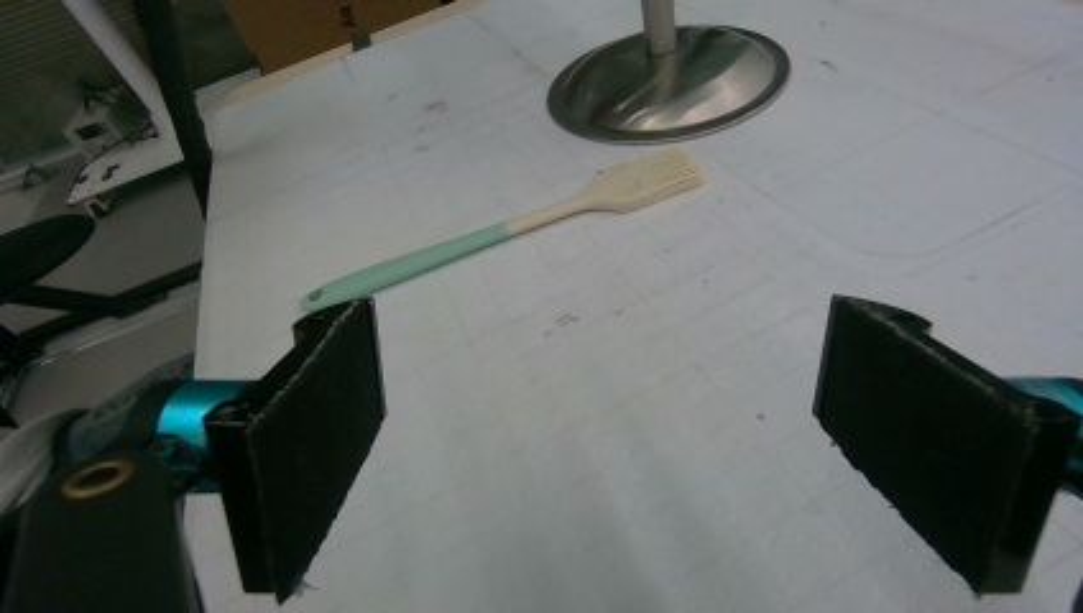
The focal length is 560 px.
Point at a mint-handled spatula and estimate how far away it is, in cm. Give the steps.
Position in the image: (647, 180)
Opposite edges: (305, 308), (693, 162)
Span in pixels = sqrt((693 - 305)^2 + (308 - 162)^2) = 415 px
Actual span: about 20.2 cm
Distance from the camera = focal length * actual span / span in pixels = 560 * 20.2 / 415 = 27.3 cm
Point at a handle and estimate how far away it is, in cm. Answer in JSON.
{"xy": [392, 272], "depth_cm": 26.9}
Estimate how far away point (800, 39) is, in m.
0.348
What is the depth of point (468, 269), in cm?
26.5
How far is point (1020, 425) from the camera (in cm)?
5.8
